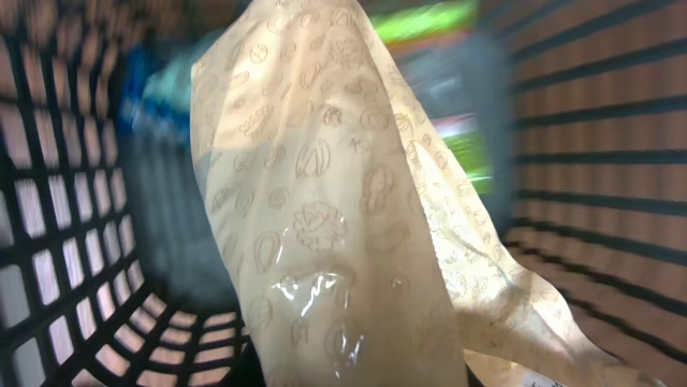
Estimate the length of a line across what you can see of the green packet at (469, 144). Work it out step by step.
Actual size ≈ 7.9 cm
Edges: (451, 117), (492, 179)
Size in the image = sqrt((492 - 451)^2 + (179 - 117)^2) = 74 px
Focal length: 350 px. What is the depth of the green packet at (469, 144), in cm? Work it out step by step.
Distance from the camera = focal length * actual size / size in the image = 350 * 7.9 / 74 = 37.4 cm
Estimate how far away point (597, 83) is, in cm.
26.6
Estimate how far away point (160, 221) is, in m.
0.29
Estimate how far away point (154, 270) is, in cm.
29.2
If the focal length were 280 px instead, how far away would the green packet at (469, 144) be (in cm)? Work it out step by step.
Distance from the camera = focal length * actual size / size in the image = 280 * 7.9 / 74 = 29.9 cm
